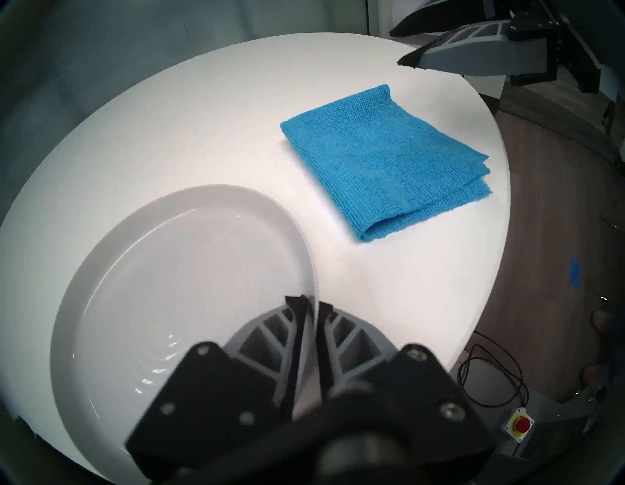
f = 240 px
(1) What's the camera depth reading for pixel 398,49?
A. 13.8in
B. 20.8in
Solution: A. 13.8in
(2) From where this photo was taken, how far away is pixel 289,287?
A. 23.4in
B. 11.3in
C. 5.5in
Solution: C. 5.5in
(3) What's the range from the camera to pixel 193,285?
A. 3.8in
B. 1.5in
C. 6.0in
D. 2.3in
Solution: C. 6.0in
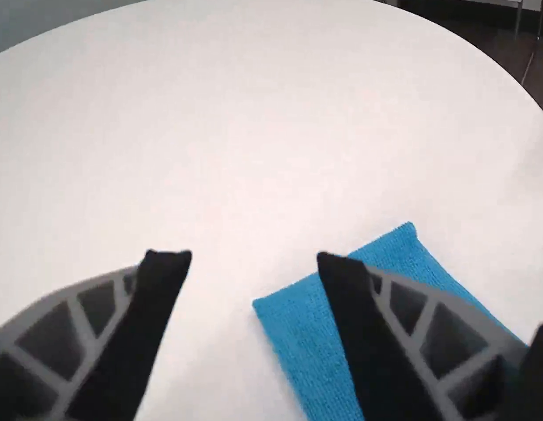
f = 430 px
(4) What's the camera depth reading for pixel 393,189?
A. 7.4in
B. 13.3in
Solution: B. 13.3in
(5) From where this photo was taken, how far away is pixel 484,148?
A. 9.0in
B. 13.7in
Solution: B. 13.7in
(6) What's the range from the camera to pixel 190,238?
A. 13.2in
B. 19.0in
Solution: A. 13.2in
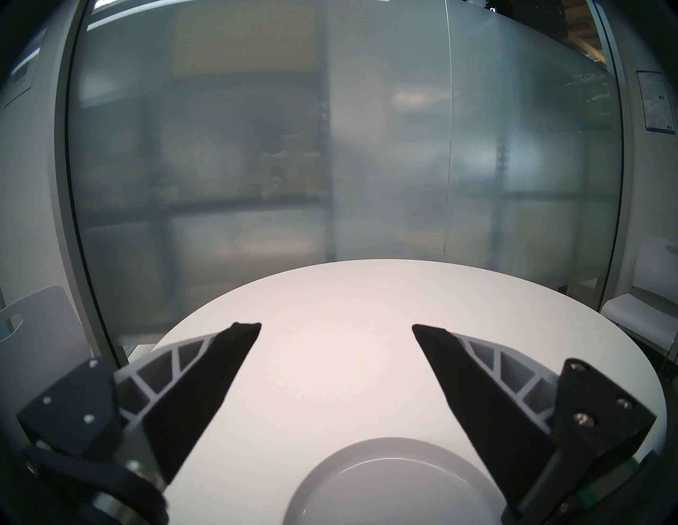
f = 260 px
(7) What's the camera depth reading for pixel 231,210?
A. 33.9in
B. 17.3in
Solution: A. 33.9in
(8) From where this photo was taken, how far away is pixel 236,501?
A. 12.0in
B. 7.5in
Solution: B. 7.5in
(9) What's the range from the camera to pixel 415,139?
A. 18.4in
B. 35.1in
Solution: B. 35.1in
